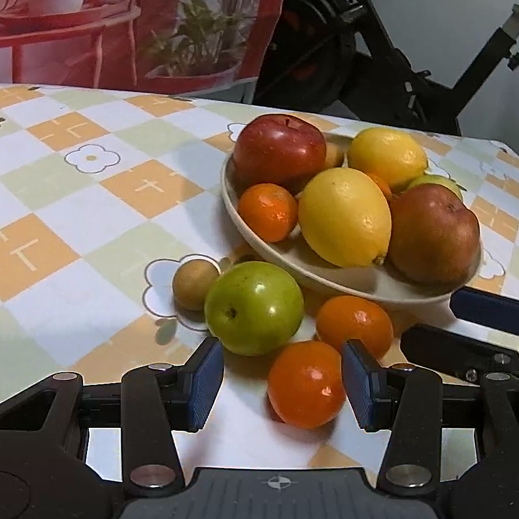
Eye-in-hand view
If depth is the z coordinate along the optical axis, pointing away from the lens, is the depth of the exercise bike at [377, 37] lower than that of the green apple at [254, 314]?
no

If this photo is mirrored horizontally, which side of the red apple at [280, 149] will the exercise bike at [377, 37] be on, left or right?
left

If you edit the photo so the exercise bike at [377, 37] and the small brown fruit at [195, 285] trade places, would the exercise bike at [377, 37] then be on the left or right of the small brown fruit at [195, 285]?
left

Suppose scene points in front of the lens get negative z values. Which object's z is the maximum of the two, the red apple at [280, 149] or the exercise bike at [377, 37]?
the red apple

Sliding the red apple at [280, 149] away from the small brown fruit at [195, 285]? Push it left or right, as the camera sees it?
right

